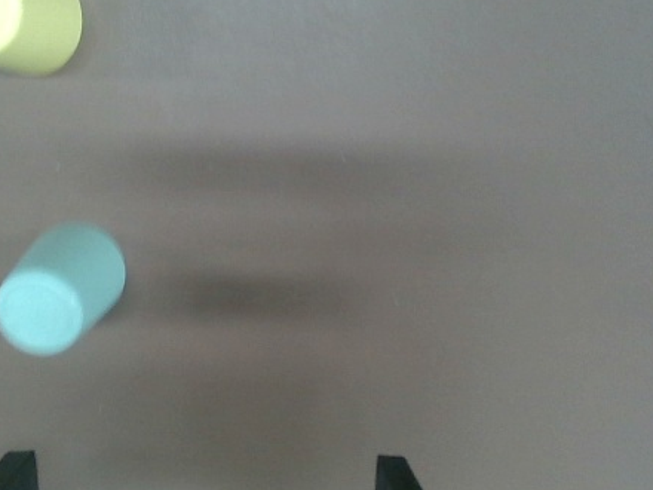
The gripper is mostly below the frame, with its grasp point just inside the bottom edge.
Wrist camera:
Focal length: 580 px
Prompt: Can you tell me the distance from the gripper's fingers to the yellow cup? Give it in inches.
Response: 10.5

